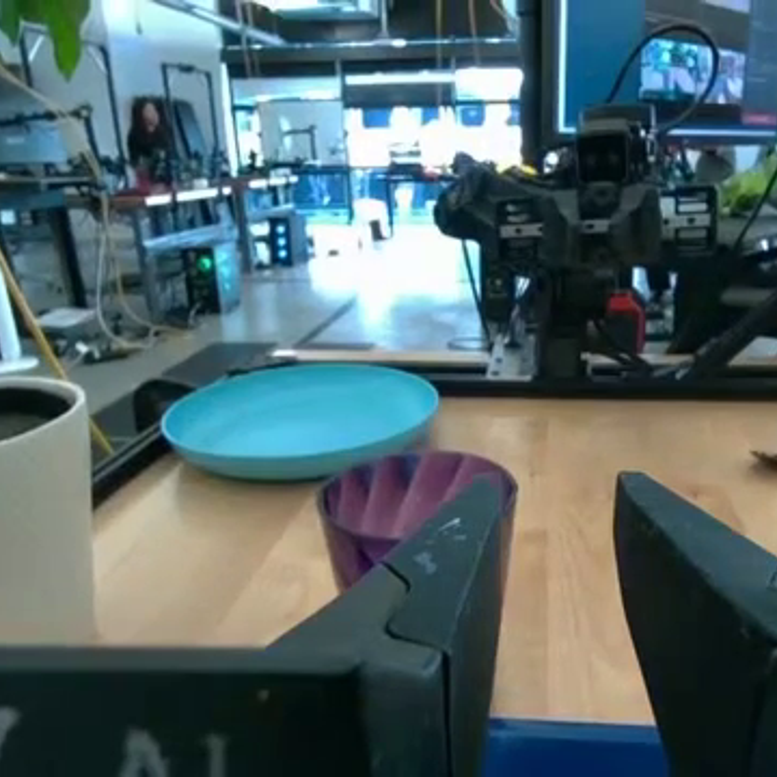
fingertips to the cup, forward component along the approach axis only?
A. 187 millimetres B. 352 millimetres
A. 187 millimetres
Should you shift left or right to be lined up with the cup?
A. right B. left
B. left
